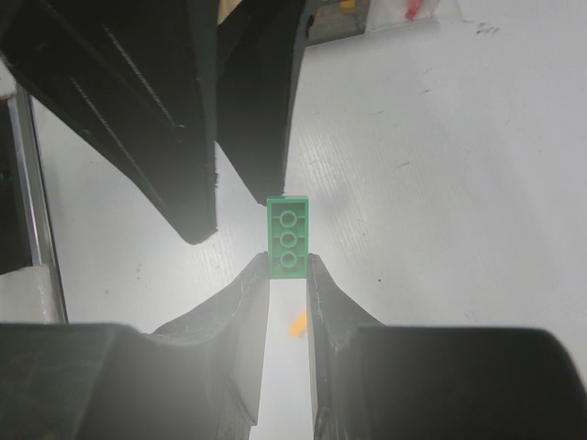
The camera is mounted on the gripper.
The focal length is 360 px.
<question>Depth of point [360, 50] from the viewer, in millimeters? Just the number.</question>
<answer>406</answer>
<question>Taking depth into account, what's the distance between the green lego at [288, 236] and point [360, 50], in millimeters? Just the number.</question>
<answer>337</answer>
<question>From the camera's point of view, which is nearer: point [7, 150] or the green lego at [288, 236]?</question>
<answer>green lego at [288, 236]</answer>
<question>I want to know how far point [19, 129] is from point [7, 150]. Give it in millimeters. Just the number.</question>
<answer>28</answer>
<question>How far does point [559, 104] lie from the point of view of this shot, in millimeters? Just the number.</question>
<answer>380</answer>
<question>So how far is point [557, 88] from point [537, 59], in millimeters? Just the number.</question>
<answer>39</answer>
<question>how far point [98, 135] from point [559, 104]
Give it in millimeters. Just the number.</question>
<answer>443</answer>
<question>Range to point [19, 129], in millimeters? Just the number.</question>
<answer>408</answer>
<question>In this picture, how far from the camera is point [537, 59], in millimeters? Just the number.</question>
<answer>391</answer>
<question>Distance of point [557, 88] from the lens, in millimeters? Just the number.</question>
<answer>383</answer>
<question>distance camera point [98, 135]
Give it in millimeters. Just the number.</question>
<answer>112</answer>
